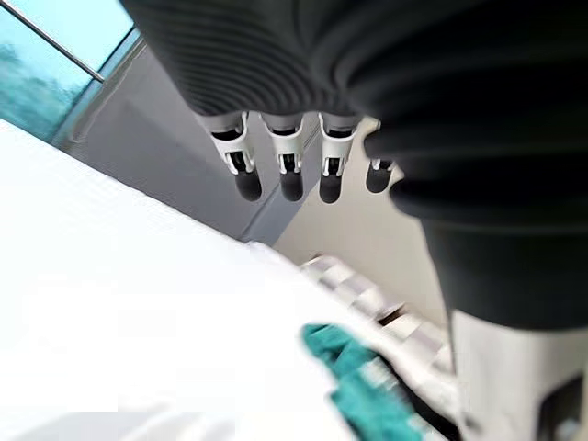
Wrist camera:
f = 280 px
In terms of depth, which comes first from the camera: the point at column 299, row 104 or the point at column 397, row 103? Answer: The point at column 397, row 103.
At what distance from the camera does the point at column 486, row 366 appear? Answer: 7.8 cm.
What distance separates the point at column 417, row 207 from the point at column 486, row 366? Answer: 5.0 cm.
Could you estimate how far the point at column 417, row 207 is from the camera? Answer: 6.8 cm.
Find the real distance, not the image one, between the point at column 548, row 301 and the point at column 435, row 170. Answer: 3.9 cm.
